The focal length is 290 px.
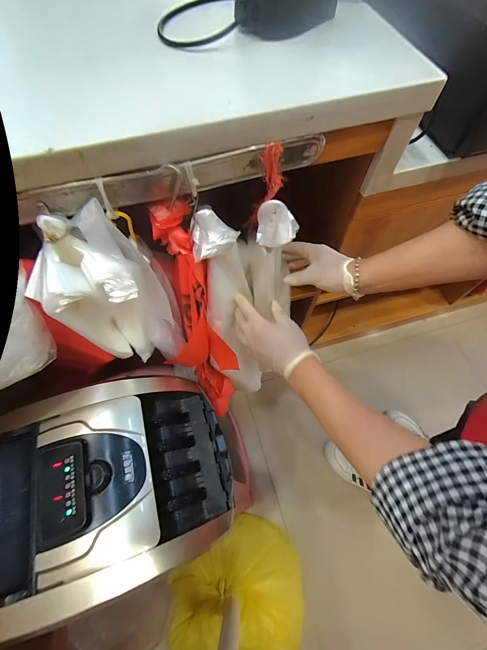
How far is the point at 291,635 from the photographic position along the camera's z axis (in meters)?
0.695

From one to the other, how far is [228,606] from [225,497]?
1.663ft

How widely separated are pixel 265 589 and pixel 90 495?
672 millimetres

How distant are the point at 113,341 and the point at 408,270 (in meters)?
0.383

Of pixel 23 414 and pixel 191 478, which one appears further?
pixel 191 478

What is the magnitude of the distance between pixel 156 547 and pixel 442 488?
0.298 m

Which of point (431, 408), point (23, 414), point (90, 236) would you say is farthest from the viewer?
point (431, 408)

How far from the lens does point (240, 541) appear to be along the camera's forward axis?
785mm

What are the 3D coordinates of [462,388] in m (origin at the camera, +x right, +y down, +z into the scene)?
(0.754, 0.219, 0.982)

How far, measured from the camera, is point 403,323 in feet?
3.541

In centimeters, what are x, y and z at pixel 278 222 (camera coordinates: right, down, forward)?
(4.3, -12.5, 34.9)

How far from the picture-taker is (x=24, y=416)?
1.222 feet

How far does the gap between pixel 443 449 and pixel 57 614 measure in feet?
1.295

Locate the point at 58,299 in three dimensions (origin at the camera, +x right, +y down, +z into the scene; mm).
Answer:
(-180, -25, 278)

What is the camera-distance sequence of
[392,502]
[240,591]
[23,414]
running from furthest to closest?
1. [240,591]
2. [23,414]
3. [392,502]

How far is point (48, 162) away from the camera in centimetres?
23.6

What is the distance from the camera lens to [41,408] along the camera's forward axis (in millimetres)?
378

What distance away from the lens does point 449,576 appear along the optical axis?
19.9 centimetres

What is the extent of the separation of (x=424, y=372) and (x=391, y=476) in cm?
94.3

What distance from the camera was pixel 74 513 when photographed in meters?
0.316

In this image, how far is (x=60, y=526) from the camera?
312mm

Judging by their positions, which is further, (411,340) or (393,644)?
(411,340)
